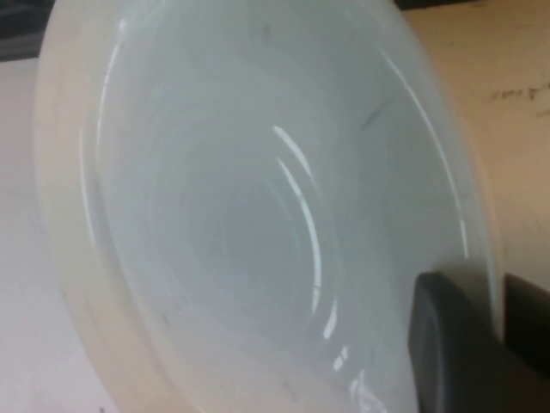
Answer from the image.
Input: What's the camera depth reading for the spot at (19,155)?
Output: 275 mm from the camera.
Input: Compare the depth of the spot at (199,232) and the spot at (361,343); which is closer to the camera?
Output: It's the spot at (361,343).
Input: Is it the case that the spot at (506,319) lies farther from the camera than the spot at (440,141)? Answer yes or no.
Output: no
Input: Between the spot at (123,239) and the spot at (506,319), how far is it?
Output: The distance is about 160 mm.
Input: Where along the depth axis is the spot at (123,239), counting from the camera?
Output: Maybe 222 mm.
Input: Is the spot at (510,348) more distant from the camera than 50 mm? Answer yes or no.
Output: yes
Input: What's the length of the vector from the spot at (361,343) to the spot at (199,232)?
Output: About 72 mm, straight-line.
